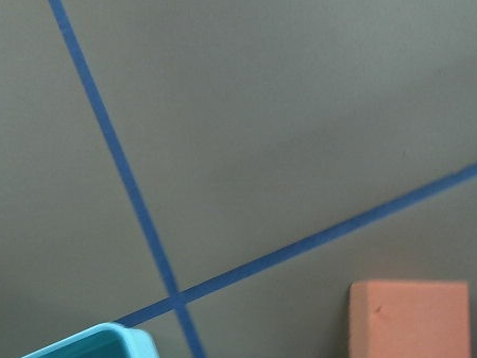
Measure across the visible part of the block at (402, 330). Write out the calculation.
True span ≈ 7.5 cm
Opposite edges: (350, 330), (470, 332)
Span in the image = √((470 − 350)² + (332 − 330)²) = 120 px
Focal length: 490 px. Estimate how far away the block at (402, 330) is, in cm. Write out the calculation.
Distance = focal length × true span ÷ span in the image = 490 × 7.5 ÷ 120 = 30.6 cm
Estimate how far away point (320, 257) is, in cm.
37.0
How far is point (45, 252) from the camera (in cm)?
38.4
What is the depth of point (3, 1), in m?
0.414
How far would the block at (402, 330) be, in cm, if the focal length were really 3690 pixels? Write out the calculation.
Distance = focal length × true span ÷ span in the image = 3690 × 7.5 ÷ 120 = 230.6 cm
